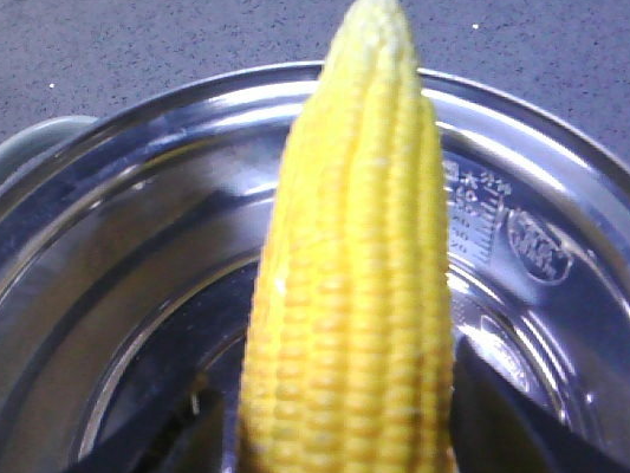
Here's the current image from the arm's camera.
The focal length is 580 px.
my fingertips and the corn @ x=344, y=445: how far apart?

1.7 centimeters

